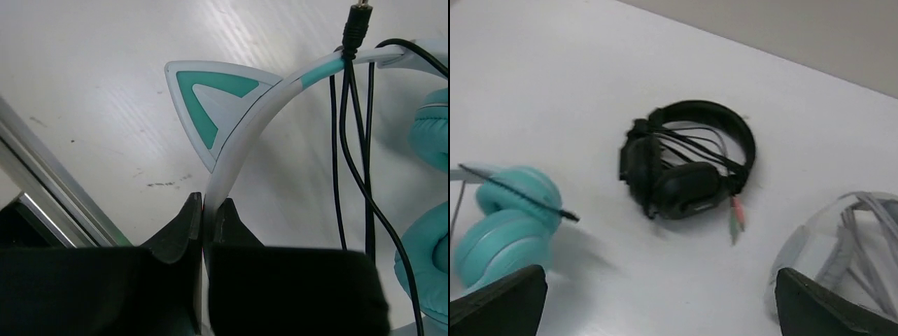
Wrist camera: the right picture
Query: Measured only along the gripper's pointing direction, how far away from the fingertips is the ear cups at column 505, row 232?
Result: 135mm
Query: do i go right to grab the ear cups at column 505, row 232? Return a boolean.
Result: false
